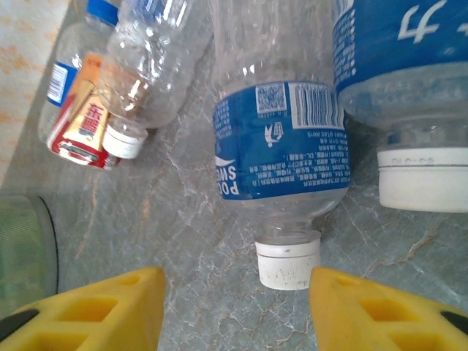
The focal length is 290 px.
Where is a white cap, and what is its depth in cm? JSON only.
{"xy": [421, 179], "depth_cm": 9.2}
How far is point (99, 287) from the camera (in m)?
0.075
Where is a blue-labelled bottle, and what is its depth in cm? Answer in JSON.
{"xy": [283, 166], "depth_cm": 11.2}
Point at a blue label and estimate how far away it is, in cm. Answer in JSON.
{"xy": [382, 36], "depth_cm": 8.6}
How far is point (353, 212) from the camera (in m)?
0.150
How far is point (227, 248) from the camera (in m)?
0.208
